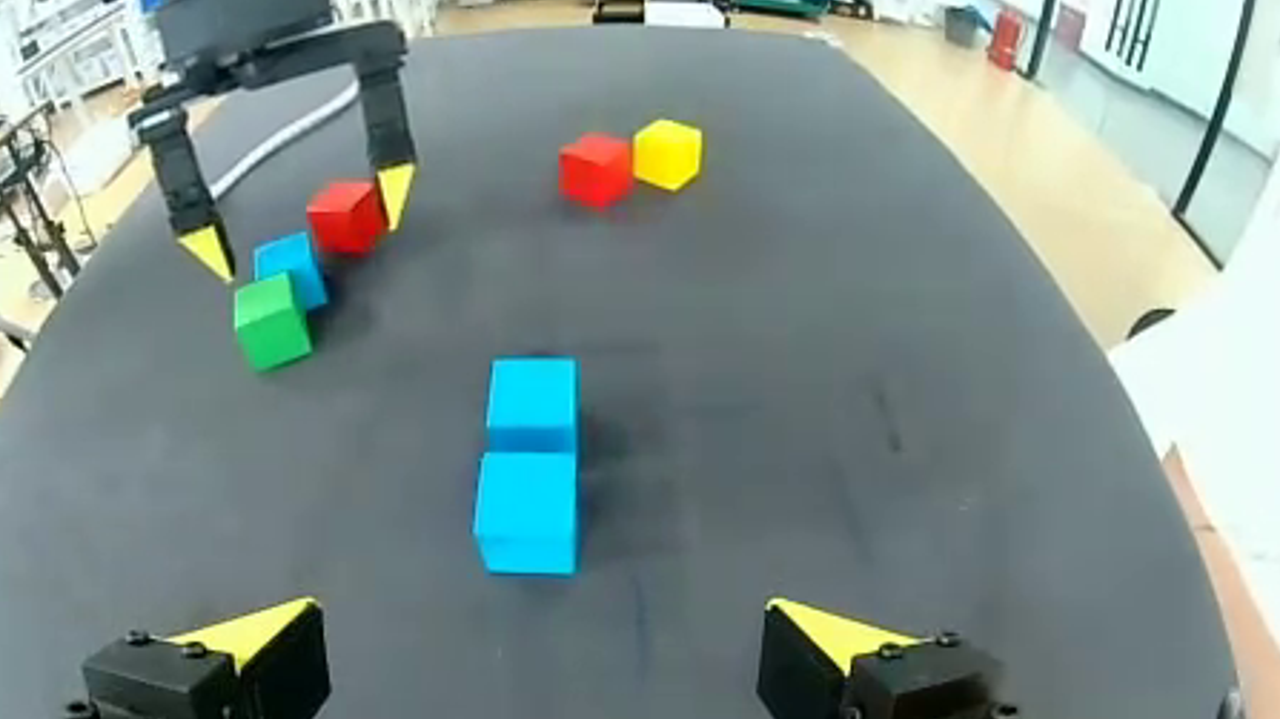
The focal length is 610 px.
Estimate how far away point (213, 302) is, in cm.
29.9
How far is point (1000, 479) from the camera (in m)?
0.207
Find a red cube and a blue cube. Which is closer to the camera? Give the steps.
Red cube: pixel (594, 167), depth ≈ 31.8 cm
Blue cube: pixel (525, 525), depth ≈ 17.6 cm
Depths: 17.6 < 31.8
Closer to the camera: blue cube
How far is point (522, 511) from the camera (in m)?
0.179
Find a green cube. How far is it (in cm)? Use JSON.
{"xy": [270, 319], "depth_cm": 24.6}
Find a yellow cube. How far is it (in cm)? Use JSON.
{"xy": [671, 147], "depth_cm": 32.7}
